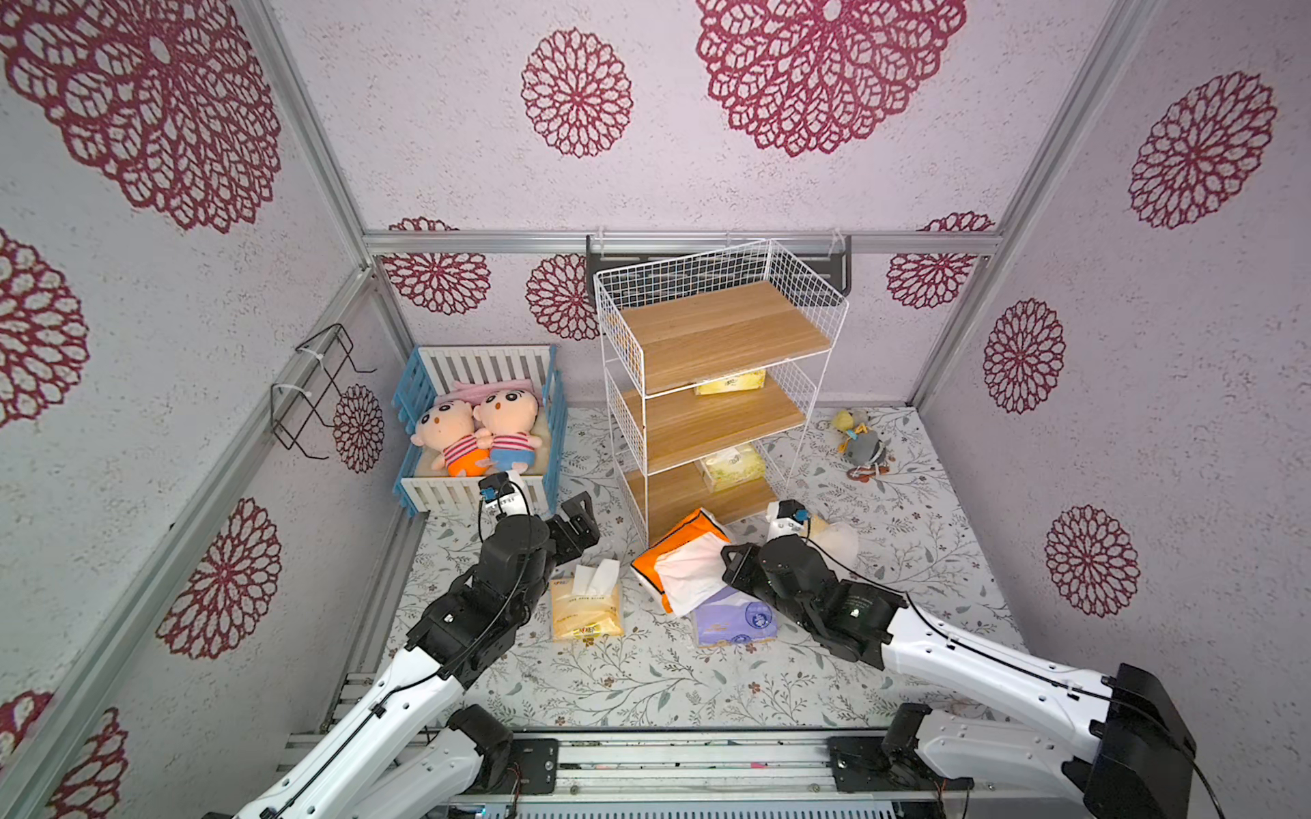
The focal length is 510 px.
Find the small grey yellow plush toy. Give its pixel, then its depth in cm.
(862, 447), 108.6 cm
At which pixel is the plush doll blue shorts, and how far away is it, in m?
(510, 418), 1.009 m
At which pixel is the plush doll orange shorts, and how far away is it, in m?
(449, 429), 1.020 m
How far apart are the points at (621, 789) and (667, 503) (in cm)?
50.3
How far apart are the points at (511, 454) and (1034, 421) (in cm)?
96.8
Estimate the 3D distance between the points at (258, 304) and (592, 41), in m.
0.610
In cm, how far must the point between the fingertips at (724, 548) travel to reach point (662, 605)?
13.0
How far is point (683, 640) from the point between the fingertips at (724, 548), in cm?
20.4
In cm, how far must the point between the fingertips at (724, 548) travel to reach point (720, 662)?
21.4
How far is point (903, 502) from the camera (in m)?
1.066
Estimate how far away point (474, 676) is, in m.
0.517
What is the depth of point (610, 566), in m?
0.862
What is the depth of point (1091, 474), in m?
0.799
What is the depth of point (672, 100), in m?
0.792
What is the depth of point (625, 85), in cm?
77.5
